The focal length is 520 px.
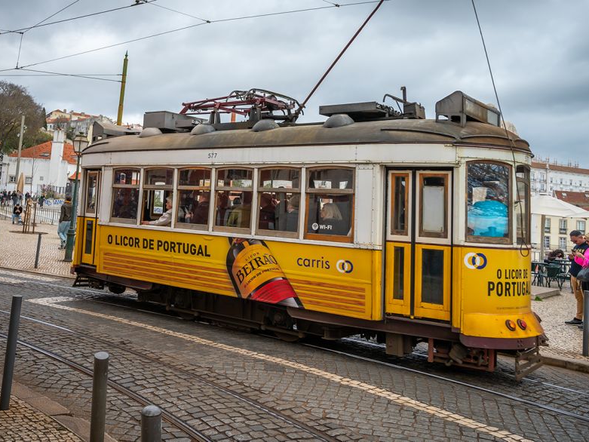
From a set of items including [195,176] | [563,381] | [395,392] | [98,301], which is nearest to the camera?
[395,392]

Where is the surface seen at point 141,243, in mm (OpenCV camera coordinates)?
(-2717, 395, 9107)

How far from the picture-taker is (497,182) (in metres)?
6.41

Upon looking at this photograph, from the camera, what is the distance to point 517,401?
5545 millimetres

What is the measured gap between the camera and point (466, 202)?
20.5ft

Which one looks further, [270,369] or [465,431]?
[270,369]

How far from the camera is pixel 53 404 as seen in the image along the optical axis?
4.58 meters

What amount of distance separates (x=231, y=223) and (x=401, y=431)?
4.31m

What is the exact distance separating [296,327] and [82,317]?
3.60 m

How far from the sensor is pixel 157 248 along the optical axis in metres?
8.84

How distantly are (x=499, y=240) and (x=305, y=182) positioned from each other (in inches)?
103

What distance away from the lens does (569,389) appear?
20.3 feet

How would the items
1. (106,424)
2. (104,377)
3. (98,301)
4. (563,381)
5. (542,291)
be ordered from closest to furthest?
(104,377) → (106,424) → (563,381) → (98,301) → (542,291)

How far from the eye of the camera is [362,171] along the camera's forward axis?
6.74 m

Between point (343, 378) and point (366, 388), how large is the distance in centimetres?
37

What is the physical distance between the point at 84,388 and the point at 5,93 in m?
52.9

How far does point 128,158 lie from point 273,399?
6.03 metres

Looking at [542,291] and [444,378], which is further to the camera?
[542,291]

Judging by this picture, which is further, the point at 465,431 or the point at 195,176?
the point at 195,176

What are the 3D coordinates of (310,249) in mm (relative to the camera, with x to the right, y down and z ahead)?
(215, 386, 7039)

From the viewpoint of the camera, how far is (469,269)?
20.0 feet

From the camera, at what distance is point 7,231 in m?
24.5

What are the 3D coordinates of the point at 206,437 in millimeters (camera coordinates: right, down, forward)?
(-724, 1777, 4216)
